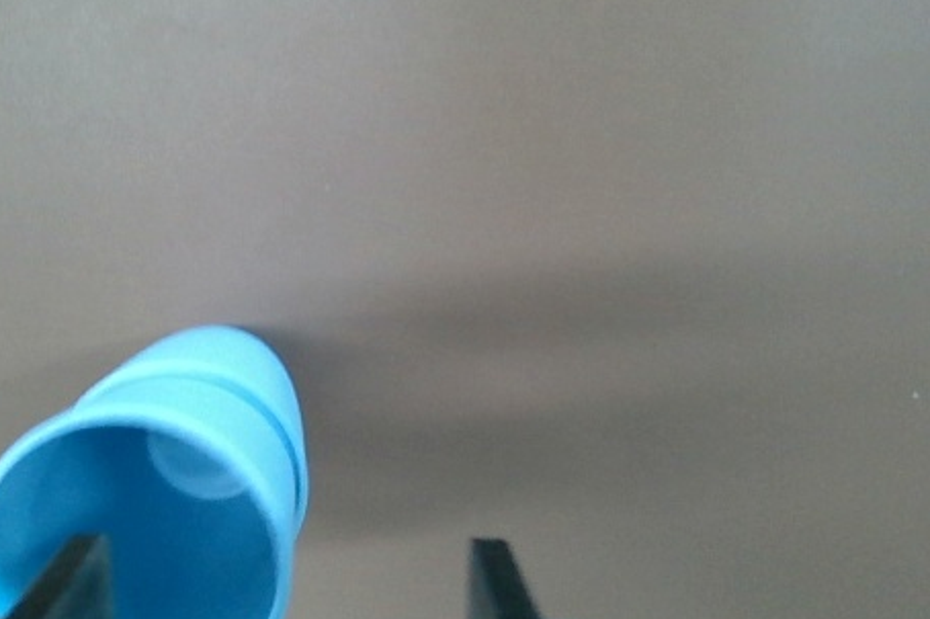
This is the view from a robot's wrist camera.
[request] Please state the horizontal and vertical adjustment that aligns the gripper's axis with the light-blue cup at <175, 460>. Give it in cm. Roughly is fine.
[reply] Go 6 cm left and 3 cm down.
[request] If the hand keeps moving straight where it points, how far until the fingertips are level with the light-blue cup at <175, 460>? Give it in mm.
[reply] Close to 156 mm.
